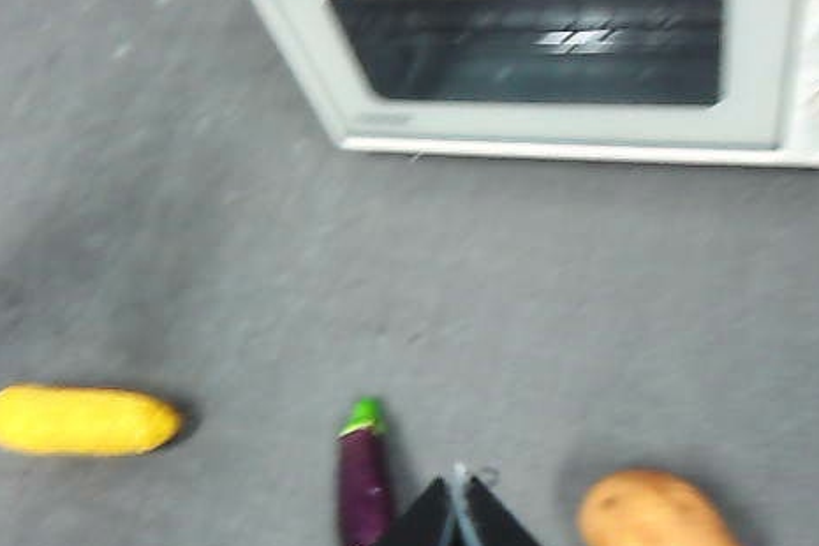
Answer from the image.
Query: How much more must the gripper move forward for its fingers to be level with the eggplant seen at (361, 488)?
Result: approximately 26.5 cm
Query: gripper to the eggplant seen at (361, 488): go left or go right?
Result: left
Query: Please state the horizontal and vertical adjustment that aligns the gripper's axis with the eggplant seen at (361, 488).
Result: left: 5.3 cm; down: 16.2 cm
